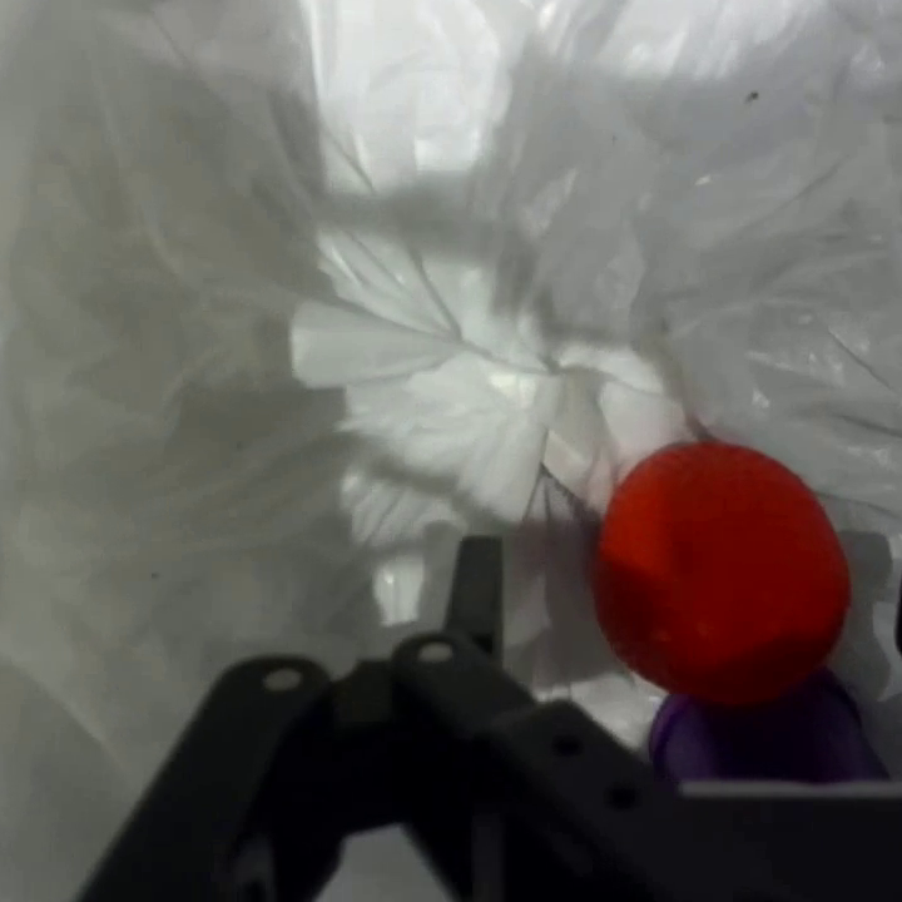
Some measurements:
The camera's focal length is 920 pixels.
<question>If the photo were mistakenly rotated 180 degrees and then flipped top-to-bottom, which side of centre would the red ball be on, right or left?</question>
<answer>left</answer>
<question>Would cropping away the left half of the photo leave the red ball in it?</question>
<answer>yes</answer>
